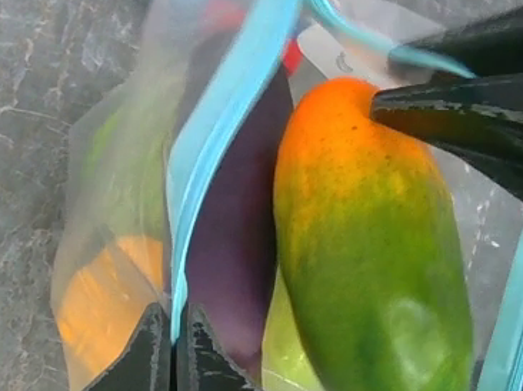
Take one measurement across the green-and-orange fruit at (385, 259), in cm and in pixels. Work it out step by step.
True span ≈ 5.2 cm
Endpoints: (284, 275), (459, 248)
Span in pixels = √((459 - 284)² + (275 - 248)²) = 177 px
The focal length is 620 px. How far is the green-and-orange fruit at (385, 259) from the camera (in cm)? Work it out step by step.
Depth = focal length × true span / span in pixels = 620 × 5.2 / 177 = 18.2 cm
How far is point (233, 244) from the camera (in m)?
0.20
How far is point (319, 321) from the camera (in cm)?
18.3
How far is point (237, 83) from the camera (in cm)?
13.1
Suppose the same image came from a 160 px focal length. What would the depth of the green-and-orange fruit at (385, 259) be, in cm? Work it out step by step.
Depth = focal length × true span / span in pixels = 160 × 5.2 / 177 = 4.7 cm
